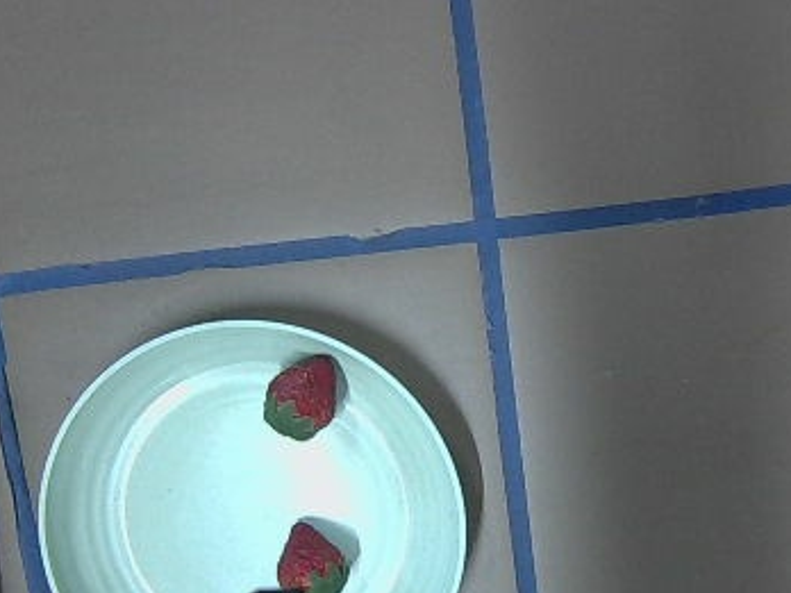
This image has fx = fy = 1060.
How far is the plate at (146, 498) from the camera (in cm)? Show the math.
True span ≈ 19.6 cm
Edge pixels: (38, 498), (466, 540)
Apparent span = √((466 - 38)² + (540 - 498)²) = 430 px
Depth = focal length × true span / apparent span = 1060 × 19.6 / 430 = 48.3 cm
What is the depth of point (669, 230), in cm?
48.9
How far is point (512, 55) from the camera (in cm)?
47.6
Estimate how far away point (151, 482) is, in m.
0.503
